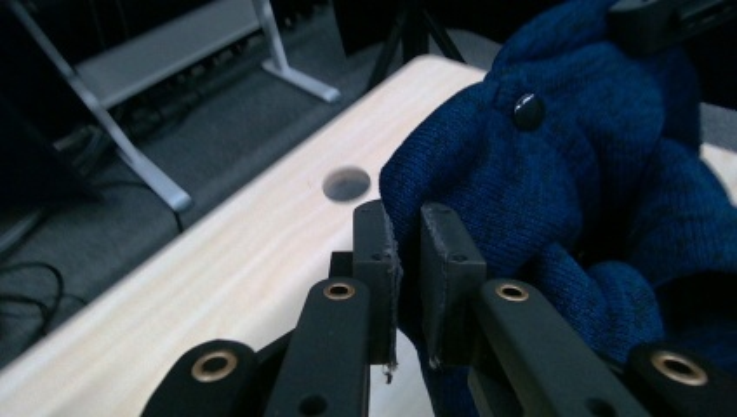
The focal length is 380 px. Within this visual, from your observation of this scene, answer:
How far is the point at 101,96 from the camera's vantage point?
4.640ft

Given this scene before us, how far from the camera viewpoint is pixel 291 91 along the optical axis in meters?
1.79

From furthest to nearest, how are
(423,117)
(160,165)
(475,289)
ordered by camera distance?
(160,165)
(423,117)
(475,289)

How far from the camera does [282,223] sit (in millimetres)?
367

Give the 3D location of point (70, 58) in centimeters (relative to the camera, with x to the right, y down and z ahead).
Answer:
(-122.3, -61.8, 153.4)

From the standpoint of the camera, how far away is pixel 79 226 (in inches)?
54.55

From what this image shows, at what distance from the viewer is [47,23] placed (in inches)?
58.39

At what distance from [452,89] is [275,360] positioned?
0.46m

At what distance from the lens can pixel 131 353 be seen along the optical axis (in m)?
0.30

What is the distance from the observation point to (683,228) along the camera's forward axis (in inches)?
4.77

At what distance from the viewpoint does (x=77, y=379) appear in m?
0.29

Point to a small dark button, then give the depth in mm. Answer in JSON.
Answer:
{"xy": [529, 110], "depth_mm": 135}

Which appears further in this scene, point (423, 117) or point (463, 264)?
point (423, 117)

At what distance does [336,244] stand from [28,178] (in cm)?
139.2

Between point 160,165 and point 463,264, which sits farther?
point 160,165

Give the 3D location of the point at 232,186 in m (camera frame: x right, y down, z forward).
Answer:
(-0.521, -0.084, 1.438)

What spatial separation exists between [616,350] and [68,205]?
1.84 meters

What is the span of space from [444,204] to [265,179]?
33.0cm
